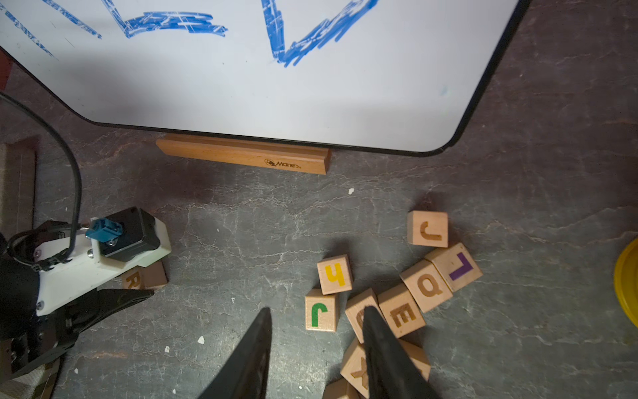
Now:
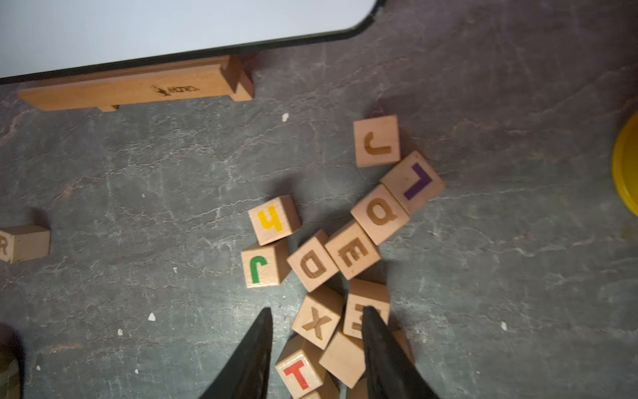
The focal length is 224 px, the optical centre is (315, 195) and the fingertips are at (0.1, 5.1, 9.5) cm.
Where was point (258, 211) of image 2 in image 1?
[325, 265]
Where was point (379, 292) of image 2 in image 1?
[419, 354]
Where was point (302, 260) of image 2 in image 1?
[358, 314]
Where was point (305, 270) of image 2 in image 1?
[360, 323]
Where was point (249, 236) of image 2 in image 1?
[305, 282]
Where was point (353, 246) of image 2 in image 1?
[404, 310]
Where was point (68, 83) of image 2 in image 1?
[199, 142]
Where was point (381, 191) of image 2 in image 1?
[430, 268]
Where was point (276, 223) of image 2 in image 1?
[340, 278]
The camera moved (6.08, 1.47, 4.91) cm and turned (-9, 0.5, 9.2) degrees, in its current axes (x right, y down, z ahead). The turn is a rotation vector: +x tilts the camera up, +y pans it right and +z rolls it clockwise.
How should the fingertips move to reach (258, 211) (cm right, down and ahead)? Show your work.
In image 1: (325, 265)
Lens distortion: small
With the camera's turn undone = (325, 265) rotated by (9, -0.5, -9.2) degrees = (331, 226)
Shift in x = 331 - 258 = 73 px
Pixels from centre = 331 - 315 = 16 px
Depth = (focal length × move right - pixels from centre × move ahead) / shift = (224 × 6.08 - 16 × 4.91) / 73 = (1361.92 - 78.56) / 73 = 1283.36 / 73 = 17.6 cm
Right of the camera = (x - centre x) × depth / focal length = (258 - 315) × 17.6 / 224 = -4.5 cm
Down from the camera = (y - centre y) × depth / focal length = (211 - 195) × 17.6 / 224 = 1.3 cm
Offset = (right, down, depth) - fingertips = (-4.5, 1.3, 17.6) - (0.1, 5.1, 9.5) = (-4.6, -3.8, 8.1) cm
Would the fingertips close on that exact spot? no
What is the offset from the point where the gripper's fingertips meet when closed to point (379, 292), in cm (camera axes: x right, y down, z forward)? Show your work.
In image 1: (419, 354)
Lens distortion: small
With the camera's turn undone = (419, 354) rotated by (9, -0.5, -9.2) degrees = (427, 289)
Shift in x = 427 - 379 = 48 px
Pixels from centre = 427 - 315 = 112 px
Depth = (focal length × move right - pixels from centre × move ahead) / shift = (224 × 6.08 - 112 × 4.91) / 48 = (1361.92 - 549.92) / 48 = 812 / 48 = 16.9 cm
Right of the camera ≈ 4.9 cm
Down from the camera ≈ 6.8 cm
Offset = (right, down, depth) - fingertips = (4.9, 6.8, 16.9) - (0.1, 5.1, 9.5) = (4.8, 1.7, 7.4) cm
Would the fingertips close on that exact spot? no
